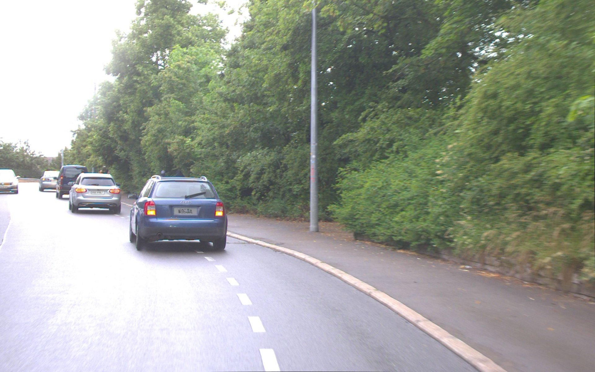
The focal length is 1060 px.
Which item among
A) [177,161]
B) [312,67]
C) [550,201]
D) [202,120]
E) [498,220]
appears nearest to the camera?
[550,201]

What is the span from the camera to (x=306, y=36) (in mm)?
26966

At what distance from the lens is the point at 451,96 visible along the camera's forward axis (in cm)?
2541

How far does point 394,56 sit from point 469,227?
43.8 ft

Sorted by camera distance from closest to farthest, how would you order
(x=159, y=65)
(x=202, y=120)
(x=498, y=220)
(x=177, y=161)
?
(x=498, y=220) → (x=202, y=120) → (x=177, y=161) → (x=159, y=65)

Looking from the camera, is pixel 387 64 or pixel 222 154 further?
pixel 222 154

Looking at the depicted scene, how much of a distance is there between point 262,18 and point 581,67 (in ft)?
67.5

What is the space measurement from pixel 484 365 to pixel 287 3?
25.5 metres

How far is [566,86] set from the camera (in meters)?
13.9

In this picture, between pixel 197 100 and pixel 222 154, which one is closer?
pixel 222 154

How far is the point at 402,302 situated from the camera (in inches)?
465

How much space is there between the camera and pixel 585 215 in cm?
1206

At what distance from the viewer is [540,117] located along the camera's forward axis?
14211 mm

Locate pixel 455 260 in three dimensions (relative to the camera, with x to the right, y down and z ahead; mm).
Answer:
(2571, 1249, 17094)

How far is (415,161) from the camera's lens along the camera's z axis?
19564 mm

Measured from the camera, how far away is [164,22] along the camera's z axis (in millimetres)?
50786

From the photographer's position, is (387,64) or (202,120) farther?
(202,120)

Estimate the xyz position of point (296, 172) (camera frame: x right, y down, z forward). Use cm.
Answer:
(4, -32, 3565)

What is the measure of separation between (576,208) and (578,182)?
1.27ft

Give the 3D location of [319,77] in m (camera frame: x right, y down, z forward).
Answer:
(0.63, -2.68, 27.50)

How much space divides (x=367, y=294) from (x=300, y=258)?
19.9ft

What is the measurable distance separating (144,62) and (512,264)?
40.0 meters

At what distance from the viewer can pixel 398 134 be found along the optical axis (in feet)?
72.1
